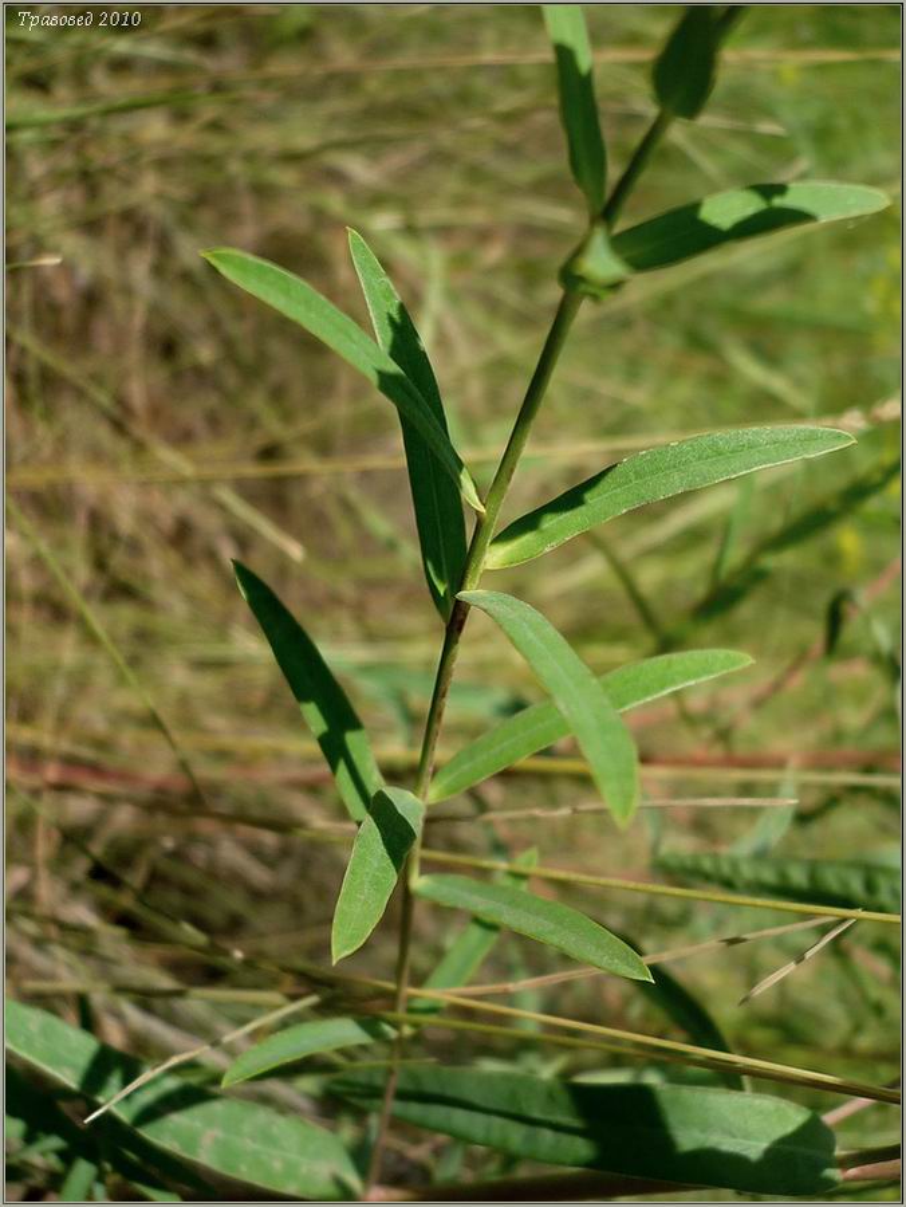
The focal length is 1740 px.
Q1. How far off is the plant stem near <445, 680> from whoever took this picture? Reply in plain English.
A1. The plant stem near <445, 680> is at a depth of 22.9 cm.

